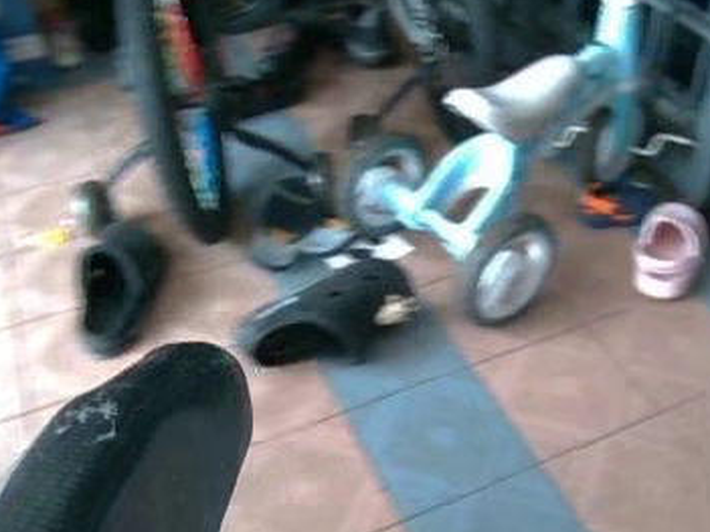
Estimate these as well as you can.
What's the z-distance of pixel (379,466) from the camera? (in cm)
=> around 106.0cm
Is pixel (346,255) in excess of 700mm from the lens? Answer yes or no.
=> yes
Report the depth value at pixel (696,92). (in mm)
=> around 1346mm
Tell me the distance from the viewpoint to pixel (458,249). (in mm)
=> around 1230mm
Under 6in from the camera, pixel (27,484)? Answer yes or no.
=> yes
